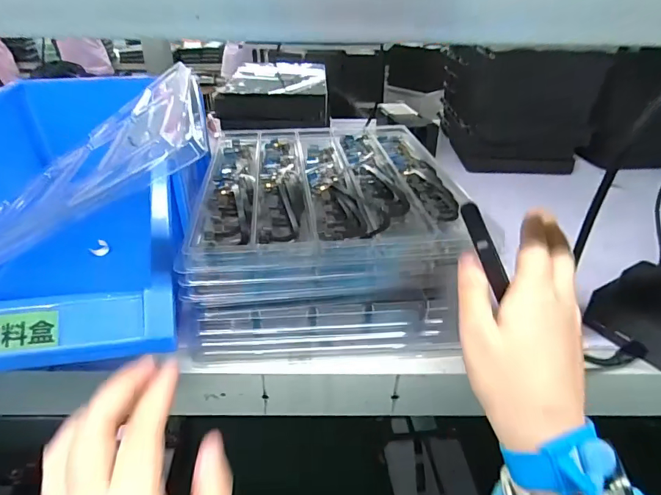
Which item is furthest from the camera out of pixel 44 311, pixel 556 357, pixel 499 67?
pixel 499 67

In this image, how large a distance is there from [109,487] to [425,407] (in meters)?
0.225

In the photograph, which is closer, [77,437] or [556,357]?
[77,437]

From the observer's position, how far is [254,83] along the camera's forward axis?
64.0cm

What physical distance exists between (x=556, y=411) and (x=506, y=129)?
0.464 meters

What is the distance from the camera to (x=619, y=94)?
56.1 centimetres

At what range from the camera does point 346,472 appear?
24.78 inches

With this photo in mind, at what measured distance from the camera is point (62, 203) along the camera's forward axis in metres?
0.403

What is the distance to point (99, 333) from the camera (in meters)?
0.275

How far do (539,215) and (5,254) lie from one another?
1.347ft

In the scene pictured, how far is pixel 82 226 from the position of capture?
1.375 feet

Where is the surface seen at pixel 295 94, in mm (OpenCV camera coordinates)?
(-50, -219, 621)

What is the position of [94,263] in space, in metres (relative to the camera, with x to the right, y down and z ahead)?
(-0.233, 0.015, 0.428)

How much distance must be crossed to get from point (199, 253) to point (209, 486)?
133mm

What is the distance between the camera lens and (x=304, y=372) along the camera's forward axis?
32.3cm

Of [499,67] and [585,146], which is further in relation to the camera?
[585,146]

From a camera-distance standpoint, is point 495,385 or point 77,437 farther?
point 495,385

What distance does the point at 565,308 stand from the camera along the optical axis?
9.23 inches

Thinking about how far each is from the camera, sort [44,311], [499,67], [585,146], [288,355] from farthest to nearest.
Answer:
1. [585,146]
2. [499,67]
3. [288,355]
4. [44,311]

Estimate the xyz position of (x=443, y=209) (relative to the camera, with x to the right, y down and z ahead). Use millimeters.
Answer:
(88, -30, 337)

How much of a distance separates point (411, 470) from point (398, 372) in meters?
0.479

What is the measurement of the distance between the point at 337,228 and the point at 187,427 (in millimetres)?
623

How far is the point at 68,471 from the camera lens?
0.195 metres
